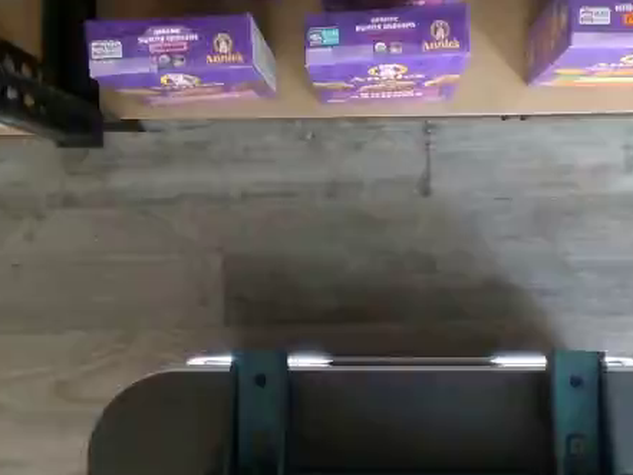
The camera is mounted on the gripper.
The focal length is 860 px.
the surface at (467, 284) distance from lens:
0.99 m.
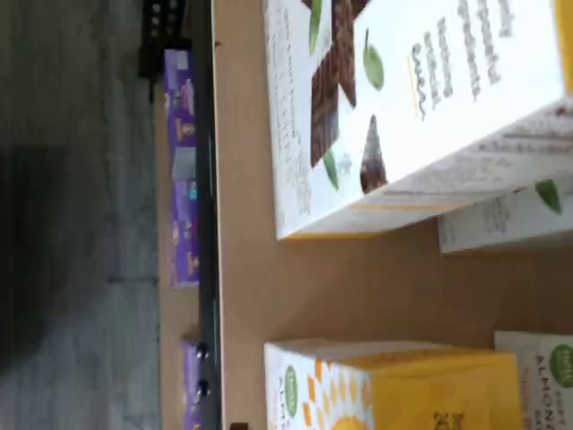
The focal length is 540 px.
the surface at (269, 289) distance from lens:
0.27 m.
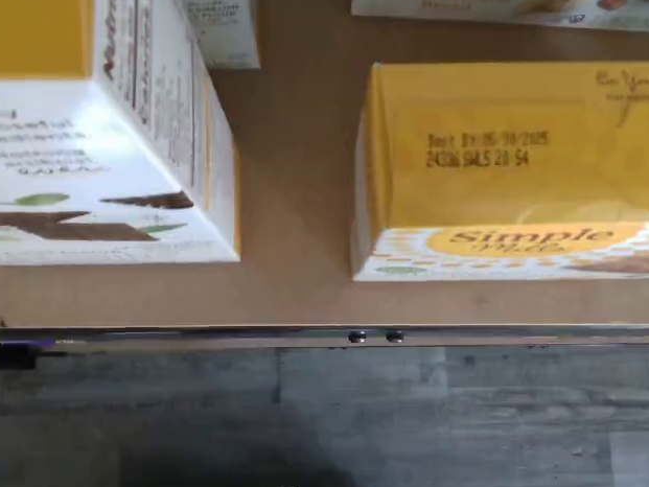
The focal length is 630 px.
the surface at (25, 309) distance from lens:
0.29 m.
